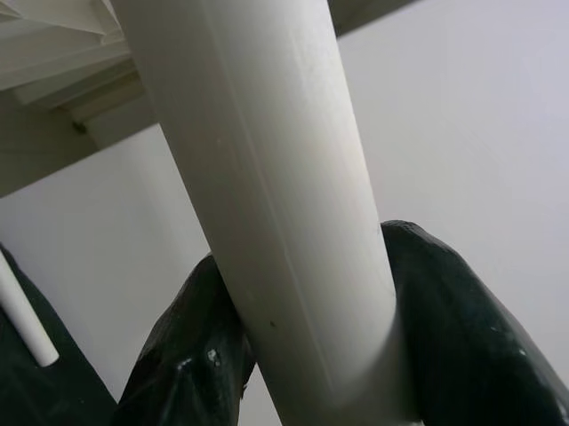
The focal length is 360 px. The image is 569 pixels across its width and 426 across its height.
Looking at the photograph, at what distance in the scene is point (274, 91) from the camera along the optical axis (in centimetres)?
5.5

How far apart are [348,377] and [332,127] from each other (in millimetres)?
45

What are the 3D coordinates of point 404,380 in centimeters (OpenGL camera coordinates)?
(2.3, -3.3, -6.8)

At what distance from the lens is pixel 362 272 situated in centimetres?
6.3

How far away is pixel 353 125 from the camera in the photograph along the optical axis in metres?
0.067

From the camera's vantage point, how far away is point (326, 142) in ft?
0.199

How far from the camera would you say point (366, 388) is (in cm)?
6.6

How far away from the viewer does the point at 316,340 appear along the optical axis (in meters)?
0.063

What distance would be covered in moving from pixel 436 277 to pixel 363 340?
0.057ft

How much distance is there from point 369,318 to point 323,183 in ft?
0.084

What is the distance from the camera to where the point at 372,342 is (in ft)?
0.211

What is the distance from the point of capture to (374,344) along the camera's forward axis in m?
0.064

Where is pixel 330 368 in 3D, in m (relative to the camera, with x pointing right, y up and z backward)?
(0.008, -0.029, -0.065)

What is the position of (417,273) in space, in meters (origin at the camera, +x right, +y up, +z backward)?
(0.025, -0.012, -0.067)

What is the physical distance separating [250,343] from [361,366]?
0.072 feet

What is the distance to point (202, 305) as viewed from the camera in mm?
66
